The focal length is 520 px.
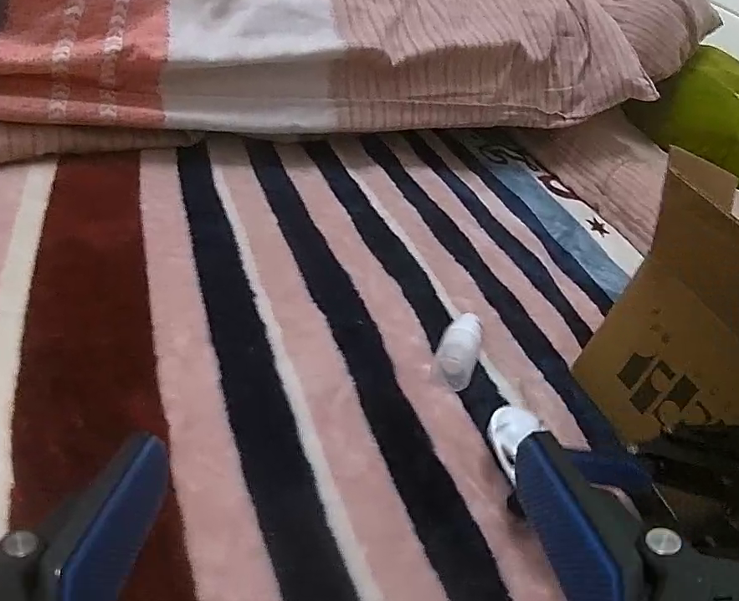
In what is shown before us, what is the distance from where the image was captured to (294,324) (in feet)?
1.013

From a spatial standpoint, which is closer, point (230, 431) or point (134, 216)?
point (230, 431)

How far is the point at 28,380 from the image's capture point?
211 mm

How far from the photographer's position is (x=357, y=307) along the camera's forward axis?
0.340 meters

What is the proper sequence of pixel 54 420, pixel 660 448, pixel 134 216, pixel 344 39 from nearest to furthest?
pixel 54 420, pixel 660 448, pixel 134 216, pixel 344 39

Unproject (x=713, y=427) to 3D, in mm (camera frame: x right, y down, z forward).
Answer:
(187, 68, 227)

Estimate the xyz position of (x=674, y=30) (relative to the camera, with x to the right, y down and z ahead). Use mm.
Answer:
(465, -401, 592)

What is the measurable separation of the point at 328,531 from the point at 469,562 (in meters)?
0.070

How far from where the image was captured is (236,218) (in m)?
0.380

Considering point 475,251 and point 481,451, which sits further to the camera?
point 475,251

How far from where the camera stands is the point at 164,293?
0.965 ft

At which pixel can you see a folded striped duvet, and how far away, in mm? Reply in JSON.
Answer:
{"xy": [143, 7], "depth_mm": 369}

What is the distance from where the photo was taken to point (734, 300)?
0.231 metres

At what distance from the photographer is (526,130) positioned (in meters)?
0.696

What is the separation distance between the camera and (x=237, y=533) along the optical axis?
19.6cm

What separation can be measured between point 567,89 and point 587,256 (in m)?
0.231

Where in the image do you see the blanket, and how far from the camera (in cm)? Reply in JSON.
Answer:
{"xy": [9, 317], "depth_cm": 23.5}

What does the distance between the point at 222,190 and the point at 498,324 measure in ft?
0.807

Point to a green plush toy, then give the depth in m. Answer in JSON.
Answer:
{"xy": [736, 125], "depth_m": 0.616}

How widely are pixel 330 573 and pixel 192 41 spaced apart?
41.4cm
